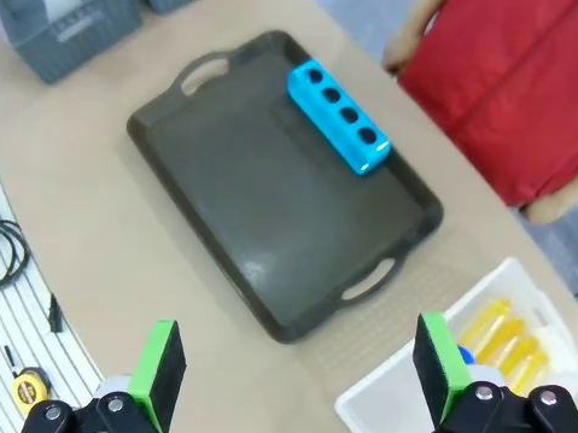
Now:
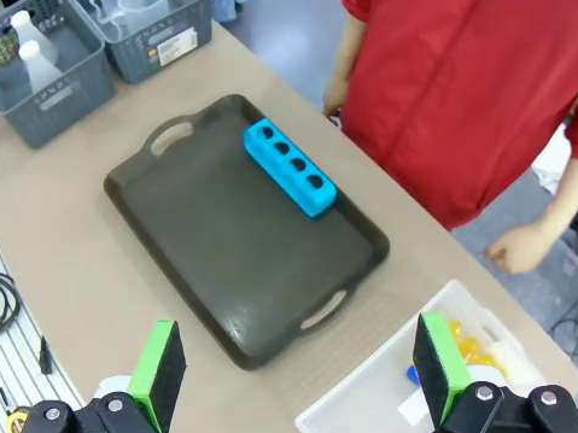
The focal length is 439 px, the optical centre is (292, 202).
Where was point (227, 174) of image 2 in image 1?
[267, 119]
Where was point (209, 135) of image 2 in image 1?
[247, 75]
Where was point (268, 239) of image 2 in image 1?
[311, 196]
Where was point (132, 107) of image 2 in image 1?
[160, 41]
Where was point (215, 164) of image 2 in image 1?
[253, 108]
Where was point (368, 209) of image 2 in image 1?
[421, 169]
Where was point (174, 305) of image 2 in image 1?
[203, 267]
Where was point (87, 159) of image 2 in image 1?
[108, 97]
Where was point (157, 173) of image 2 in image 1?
[187, 114]
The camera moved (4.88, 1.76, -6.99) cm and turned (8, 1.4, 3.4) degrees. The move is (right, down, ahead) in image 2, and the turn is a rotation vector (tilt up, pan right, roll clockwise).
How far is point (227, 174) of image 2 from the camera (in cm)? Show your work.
Same point in image 1: (267, 119)
Lens distortion: small
Without the rotation = (267, 119) rotated by (-8, -1.4, -3.4) degrees = (254, 183)
Shift in x = 254 - 227 = 27 px
Pixels from centre = 254 - 292 = -38 px
Depth = (focal length * move right - pixels from centre * move ahead) / shift = (439 * 4.88 - (-38) * (-6.99)) / 27 = (2142.32 - 265.62) / 27 = 1876.7 / 27 = 69.5 cm
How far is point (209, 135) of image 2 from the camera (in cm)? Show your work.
Same point in image 1: (247, 75)
Lens distortion: small
Without the rotation = (247, 75) rotated by (-8, -1.4, -3.4) degrees = (232, 142)
Shift in x = 232 - 209 = 23 px
Pixels from centre = 232 - 292 = -60 px
Depth = (focal length * move right - pixels from centre * move ahead) / shift = (439 * 4.88 - (-60) * (-6.99)) / 23 = (2142.32 - 419.4) / 23 = 1722.92 / 23 = 74.9 cm
